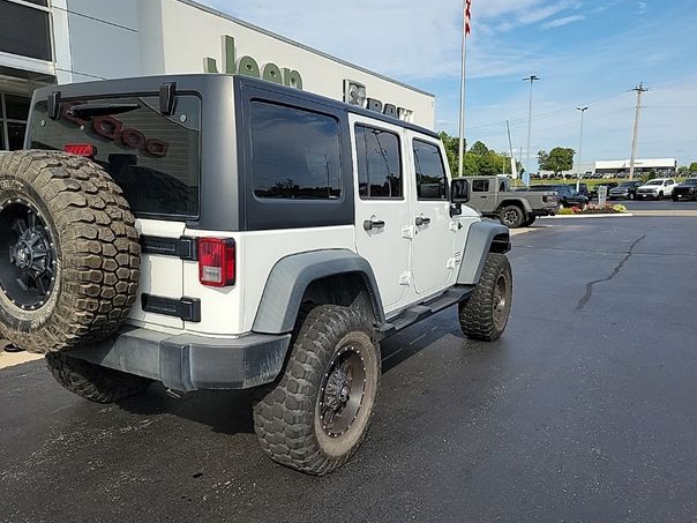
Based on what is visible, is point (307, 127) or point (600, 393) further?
point (600, 393)

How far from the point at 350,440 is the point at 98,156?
219cm

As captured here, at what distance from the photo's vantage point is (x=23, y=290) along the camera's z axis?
2.80 metres

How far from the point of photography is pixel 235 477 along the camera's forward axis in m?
3.01

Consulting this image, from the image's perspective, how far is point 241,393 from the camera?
4.23 m

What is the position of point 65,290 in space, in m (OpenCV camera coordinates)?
(-1.29, 0.13, 2.44)

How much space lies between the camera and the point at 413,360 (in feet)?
16.8

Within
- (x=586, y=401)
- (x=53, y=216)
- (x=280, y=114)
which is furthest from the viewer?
(x=586, y=401)

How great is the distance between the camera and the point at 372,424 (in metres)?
3.71

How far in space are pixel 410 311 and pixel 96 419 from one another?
2.41 metres

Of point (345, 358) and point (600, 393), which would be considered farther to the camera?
point (600, 393)

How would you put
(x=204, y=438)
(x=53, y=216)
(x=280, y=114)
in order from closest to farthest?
(x=53, y=216), (x=280, y=114), (x=204, y=438)

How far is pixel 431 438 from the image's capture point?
3.50m

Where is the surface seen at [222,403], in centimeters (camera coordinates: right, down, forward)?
(-96, 107, 403)

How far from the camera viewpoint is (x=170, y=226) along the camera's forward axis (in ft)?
8.83

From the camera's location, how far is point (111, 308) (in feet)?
8.34

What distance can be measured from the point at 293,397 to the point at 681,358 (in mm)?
4248

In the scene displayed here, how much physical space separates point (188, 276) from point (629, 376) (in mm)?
3953

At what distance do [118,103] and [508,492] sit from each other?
2998mm

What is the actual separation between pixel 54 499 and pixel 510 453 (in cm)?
260

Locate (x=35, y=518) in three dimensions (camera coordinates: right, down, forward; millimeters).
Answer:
(-1548, 1271, 2627)

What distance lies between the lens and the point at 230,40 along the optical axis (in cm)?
1342

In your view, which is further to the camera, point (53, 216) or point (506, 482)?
point (506, 482)
